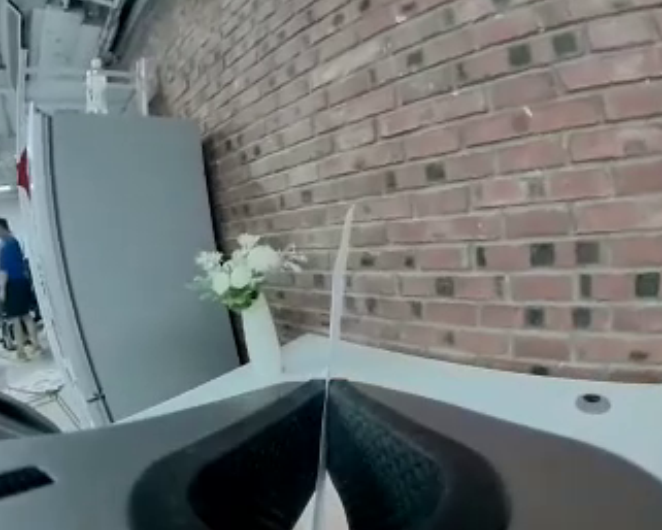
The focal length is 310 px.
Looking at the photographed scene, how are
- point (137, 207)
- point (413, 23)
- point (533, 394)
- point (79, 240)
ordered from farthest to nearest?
point (137, 207) → point (79, 240) → point (413, 23) → point (533, 394)

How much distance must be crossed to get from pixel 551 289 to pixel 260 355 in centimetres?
60.7

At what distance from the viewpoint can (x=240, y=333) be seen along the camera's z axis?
3.986 feet

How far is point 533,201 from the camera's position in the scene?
48.6cm

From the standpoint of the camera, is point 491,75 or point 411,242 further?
point 411,242

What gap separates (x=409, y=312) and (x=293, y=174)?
1.603ft

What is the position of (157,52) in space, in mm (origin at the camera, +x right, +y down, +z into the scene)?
(-952, -1134, 1329)

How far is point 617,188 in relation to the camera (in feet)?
1.273

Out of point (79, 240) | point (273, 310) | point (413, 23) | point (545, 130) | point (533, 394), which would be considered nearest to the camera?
point (545, 130)

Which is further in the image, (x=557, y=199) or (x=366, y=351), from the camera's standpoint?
(x=366, y=351)

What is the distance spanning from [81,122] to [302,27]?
0.700m

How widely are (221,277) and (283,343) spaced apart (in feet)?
1.801

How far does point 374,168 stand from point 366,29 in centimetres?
33.0

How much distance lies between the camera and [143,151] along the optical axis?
0.867 m

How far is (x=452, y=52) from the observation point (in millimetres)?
497

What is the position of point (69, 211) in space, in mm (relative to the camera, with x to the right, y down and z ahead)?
(-732, -133, 708)

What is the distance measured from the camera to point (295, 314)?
98.8 cm

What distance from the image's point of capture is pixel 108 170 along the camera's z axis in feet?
2.574

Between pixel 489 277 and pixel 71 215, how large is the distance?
3.474 feet

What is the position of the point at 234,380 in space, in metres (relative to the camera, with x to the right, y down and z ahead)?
(-0.233, 0.283, 0.724)

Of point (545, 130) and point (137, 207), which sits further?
point (137, 207)

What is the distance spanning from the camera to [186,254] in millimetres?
1005

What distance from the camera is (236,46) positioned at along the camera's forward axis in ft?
2.957
